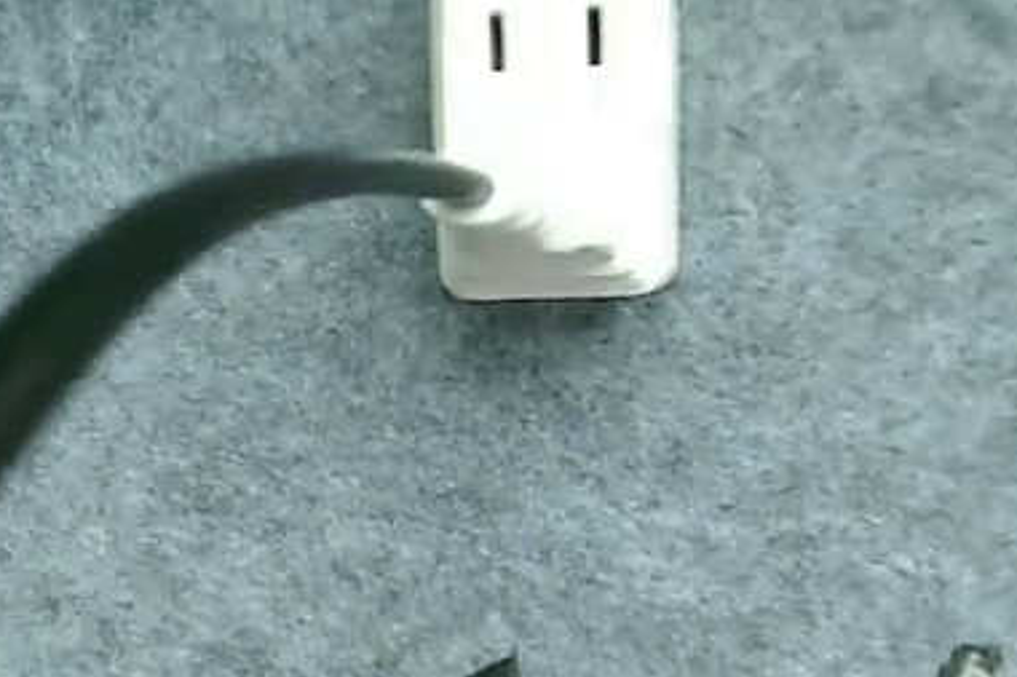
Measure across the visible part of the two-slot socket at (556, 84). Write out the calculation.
Actual size ≈ 2.9 cm
Edge pixels: (432, 84), (678, 84)
Apparent size = 678 - 432 = 246 px
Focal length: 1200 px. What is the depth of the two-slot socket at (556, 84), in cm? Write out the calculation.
Depth = focal length × actual size / apparent size = 1200 × 2.9 / 246 = 14.1 cm
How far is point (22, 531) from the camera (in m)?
0.194
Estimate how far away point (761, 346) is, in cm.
16.8
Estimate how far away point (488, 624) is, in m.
0.185
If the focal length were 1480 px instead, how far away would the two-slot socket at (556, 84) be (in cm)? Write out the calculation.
Depth = focal length × actual size / apparent size = 1480 × 2.9 / 246 = 17.4 cm
